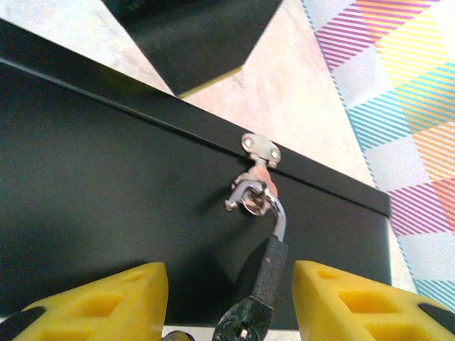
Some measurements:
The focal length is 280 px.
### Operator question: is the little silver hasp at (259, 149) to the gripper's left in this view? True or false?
false

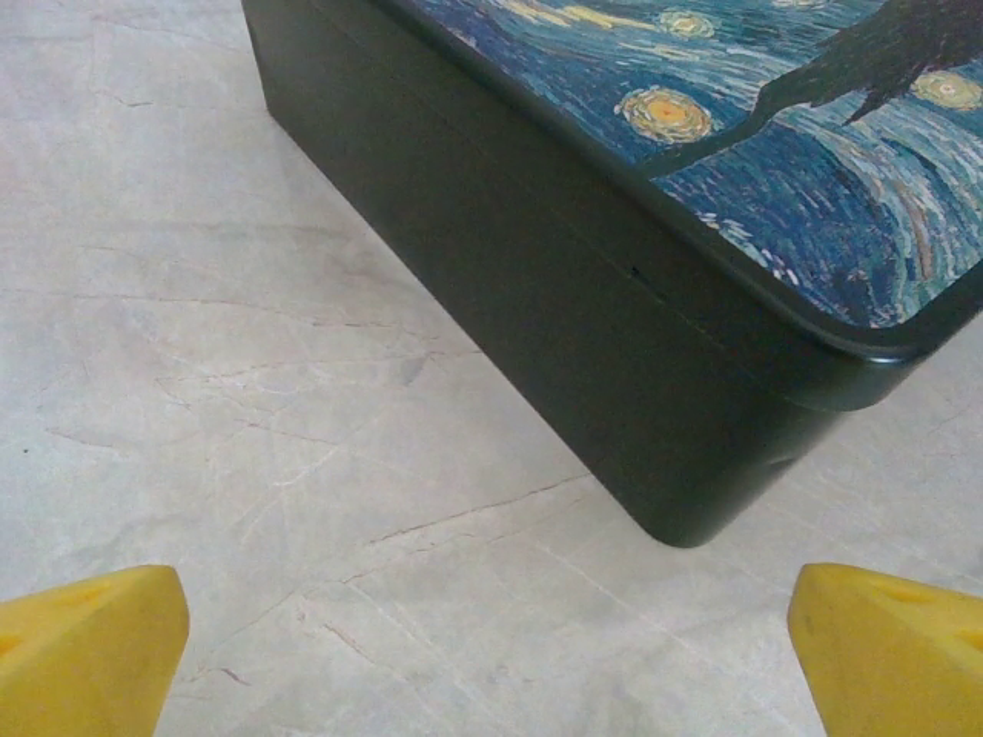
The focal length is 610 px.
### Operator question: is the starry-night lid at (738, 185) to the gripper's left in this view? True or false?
false

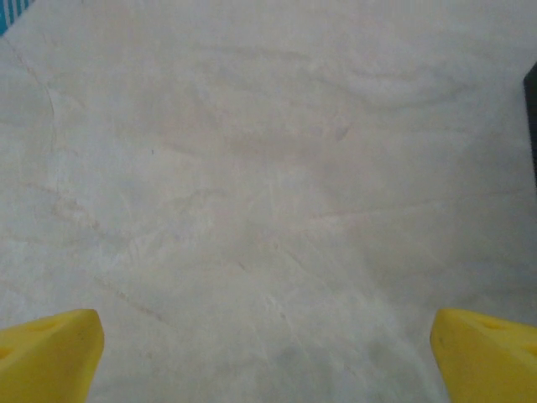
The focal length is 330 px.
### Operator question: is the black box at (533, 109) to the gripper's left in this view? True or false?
false

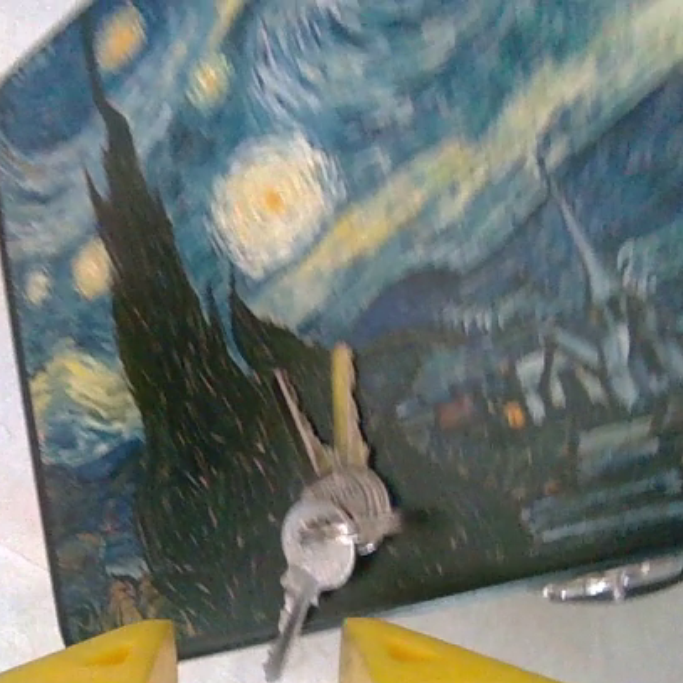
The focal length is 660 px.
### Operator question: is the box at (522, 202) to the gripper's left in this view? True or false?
false

